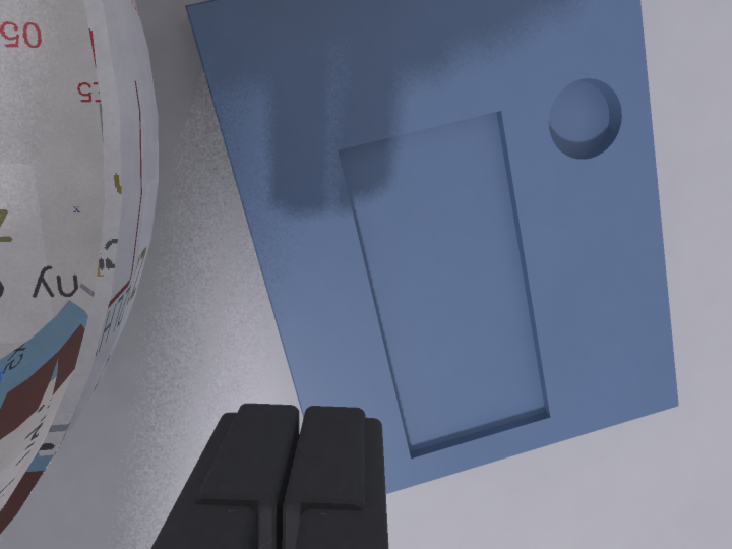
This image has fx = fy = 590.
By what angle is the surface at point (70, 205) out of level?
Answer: approximately 0°
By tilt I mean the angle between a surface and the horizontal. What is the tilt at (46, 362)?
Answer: approximately 69°
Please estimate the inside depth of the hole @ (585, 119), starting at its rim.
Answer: approximately 0.7 centimeters
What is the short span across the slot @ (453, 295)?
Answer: approximately 4.7 centimeters
